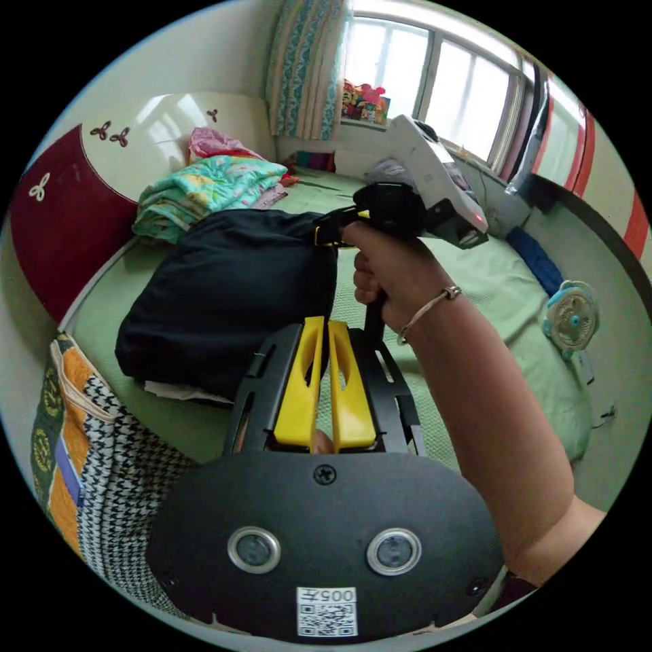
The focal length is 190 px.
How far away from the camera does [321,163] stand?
0.970m

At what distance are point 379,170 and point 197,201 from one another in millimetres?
1037

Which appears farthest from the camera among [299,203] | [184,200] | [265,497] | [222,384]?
[299,203]

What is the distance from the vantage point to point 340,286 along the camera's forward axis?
367 mm

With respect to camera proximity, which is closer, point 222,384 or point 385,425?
point 385,425

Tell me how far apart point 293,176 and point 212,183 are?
0.694 meters

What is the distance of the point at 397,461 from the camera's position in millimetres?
49

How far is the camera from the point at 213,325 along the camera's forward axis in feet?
0.690

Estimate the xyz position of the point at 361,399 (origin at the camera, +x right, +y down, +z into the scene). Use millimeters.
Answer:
(14, 29, 76)

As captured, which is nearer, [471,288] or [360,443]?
[360,443]

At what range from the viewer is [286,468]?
0.048 m

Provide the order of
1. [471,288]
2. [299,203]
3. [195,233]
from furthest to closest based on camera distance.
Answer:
1. [299,203]
2. [471,288]
3. [195,233]

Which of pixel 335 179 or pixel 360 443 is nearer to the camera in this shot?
pixel 360 443

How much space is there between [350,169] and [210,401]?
1411 mm

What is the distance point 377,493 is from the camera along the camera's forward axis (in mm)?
42

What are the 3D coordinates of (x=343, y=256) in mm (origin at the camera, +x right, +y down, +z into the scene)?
(34, -179, 437)

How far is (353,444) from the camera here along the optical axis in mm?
62

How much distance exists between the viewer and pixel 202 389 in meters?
0.224

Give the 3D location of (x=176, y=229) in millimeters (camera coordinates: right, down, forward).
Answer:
(-380, -253, 341)

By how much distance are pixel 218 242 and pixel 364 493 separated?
329 mm

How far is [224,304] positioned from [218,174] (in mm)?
555

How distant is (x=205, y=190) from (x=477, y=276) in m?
0.841

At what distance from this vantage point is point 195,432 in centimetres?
21.3
